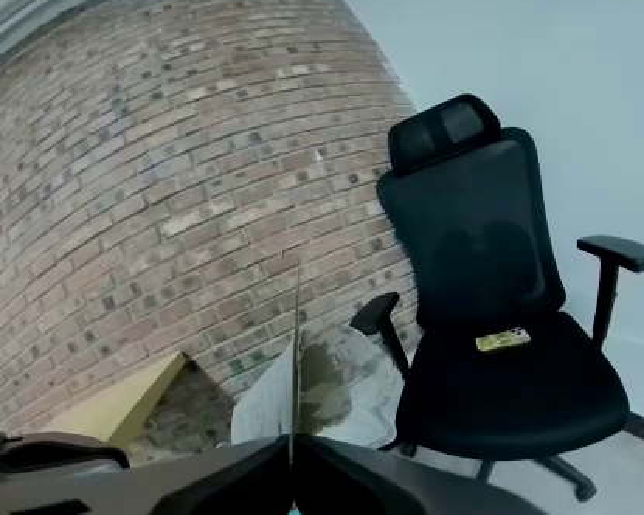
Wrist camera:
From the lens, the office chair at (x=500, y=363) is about 48.4 cm away.
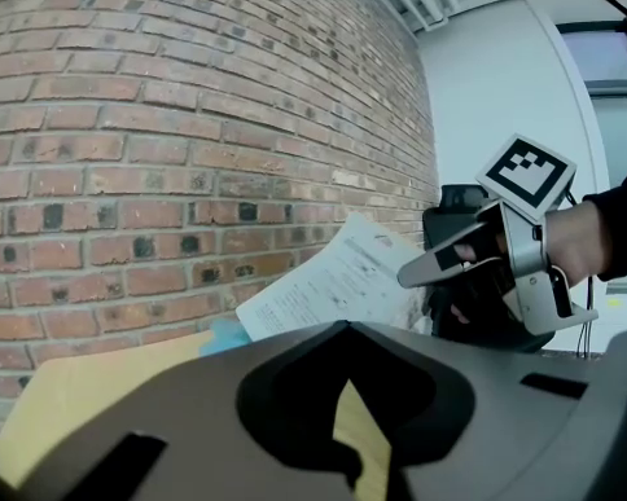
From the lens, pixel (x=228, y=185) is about 38.7 cm away.
